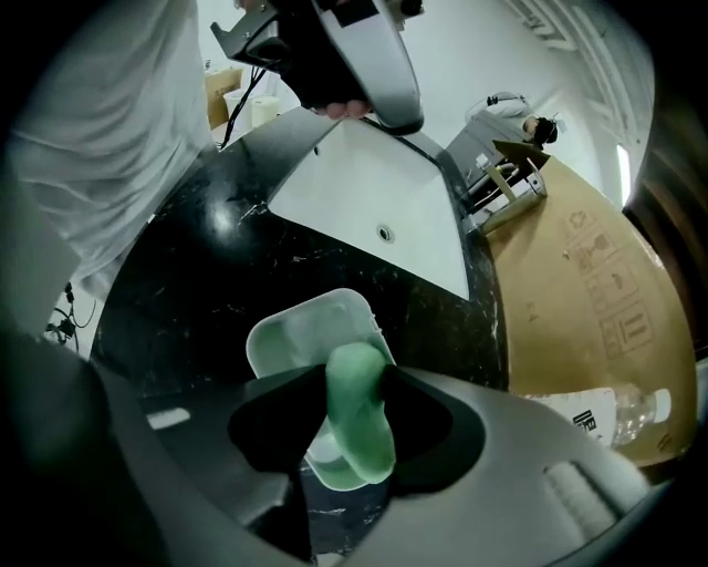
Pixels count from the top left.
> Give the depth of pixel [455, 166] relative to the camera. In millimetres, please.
477 mm
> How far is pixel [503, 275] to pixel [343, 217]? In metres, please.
0.339 m
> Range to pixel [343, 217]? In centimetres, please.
17.2 cm
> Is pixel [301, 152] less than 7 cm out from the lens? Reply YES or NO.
NO
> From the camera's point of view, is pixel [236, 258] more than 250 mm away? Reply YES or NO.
NO
